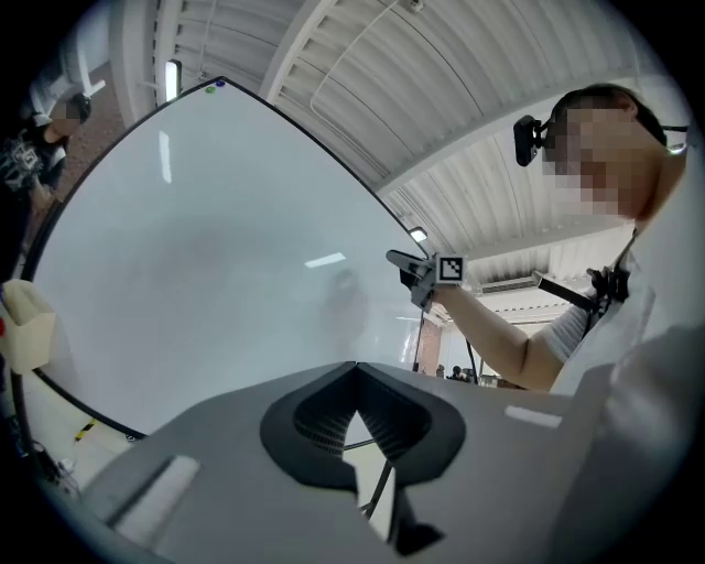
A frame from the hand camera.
Query: The spot at pixel (x=312, y=155) is how far from the camera?
Result: ~0.44 m
Query: Straight-line distance, the spot at pixel (x=269, y=158) to the spot at pixel (x=312, y=155)?
Result: ~0.15 m
Query: What's the range from the camera to the spot at pixel (x=502, y=263)?
Result: ~2.08 m
